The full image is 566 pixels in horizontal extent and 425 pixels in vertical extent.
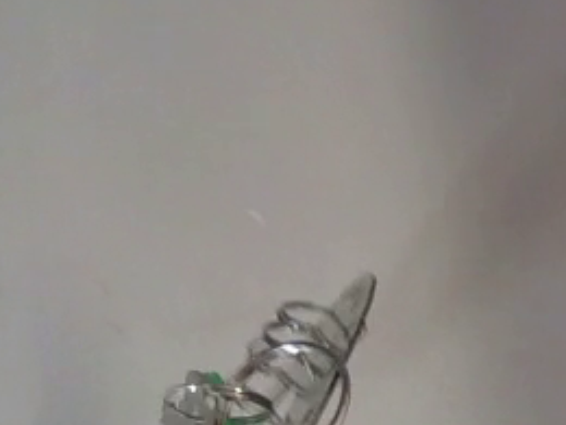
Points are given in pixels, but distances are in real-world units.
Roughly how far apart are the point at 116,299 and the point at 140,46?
0.399 feet

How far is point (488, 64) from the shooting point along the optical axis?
1.352 feet

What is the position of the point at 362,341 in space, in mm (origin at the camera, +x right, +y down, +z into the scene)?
(31, 50, 329)

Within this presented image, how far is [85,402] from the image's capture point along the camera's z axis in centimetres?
30.0

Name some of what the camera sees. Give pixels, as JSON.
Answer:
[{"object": "green-headed key", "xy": [205, 399]}]

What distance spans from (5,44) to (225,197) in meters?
0.116

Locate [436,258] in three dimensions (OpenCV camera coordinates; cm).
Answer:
(6.3, 1.9, 35.3)

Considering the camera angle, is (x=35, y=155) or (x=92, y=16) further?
(x=92, y=16)

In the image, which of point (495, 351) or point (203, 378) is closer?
point (203, 378)

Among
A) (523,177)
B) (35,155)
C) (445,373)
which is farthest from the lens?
(523,177)

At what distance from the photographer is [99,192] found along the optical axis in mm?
344

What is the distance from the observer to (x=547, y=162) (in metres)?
0.388

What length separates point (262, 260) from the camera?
0.339 metres

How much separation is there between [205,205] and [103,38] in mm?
93

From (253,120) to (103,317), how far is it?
110 mm

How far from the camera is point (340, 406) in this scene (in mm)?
300

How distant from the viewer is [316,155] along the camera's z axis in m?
0.370

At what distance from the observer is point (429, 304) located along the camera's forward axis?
13.45 inches
